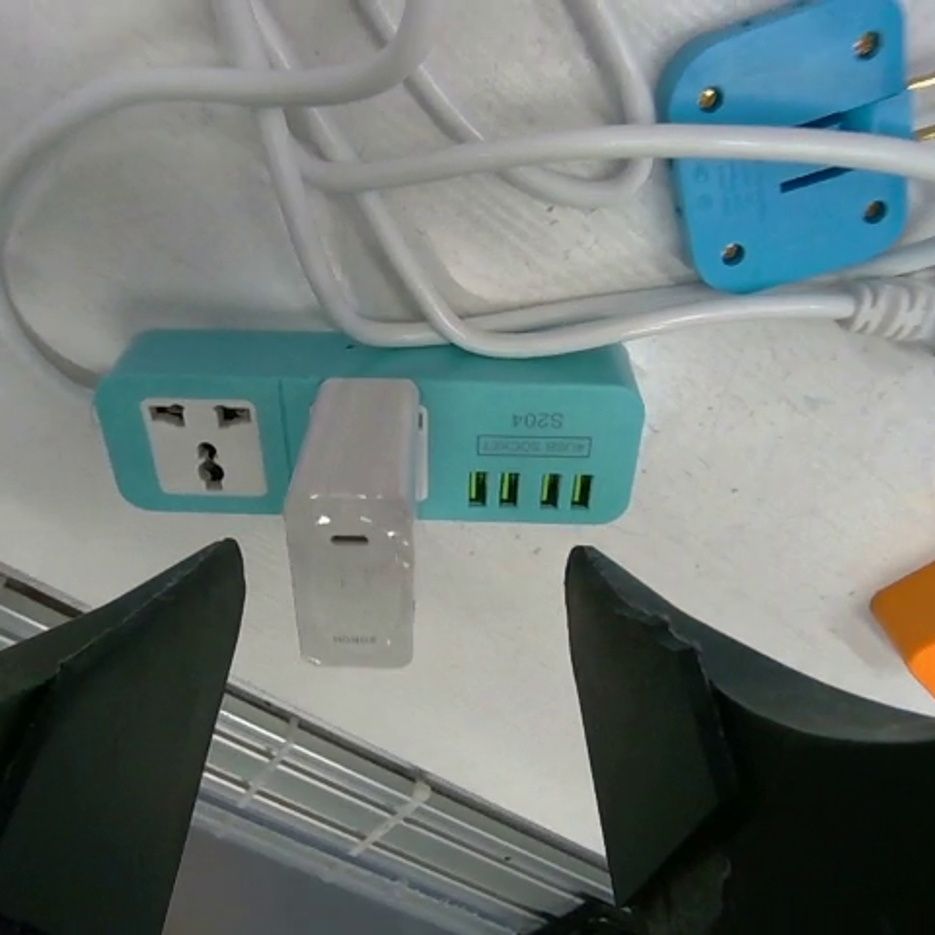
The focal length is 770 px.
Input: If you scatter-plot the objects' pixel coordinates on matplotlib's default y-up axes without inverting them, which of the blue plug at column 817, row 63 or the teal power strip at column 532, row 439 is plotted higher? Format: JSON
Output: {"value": "the teal power strip"}
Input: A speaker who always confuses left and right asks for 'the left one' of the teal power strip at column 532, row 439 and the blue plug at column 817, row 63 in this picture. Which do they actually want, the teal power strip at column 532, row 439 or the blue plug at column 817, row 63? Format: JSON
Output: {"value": "the blue plug"}
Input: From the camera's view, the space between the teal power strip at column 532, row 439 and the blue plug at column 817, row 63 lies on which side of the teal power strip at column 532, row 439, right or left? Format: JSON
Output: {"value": "right"}
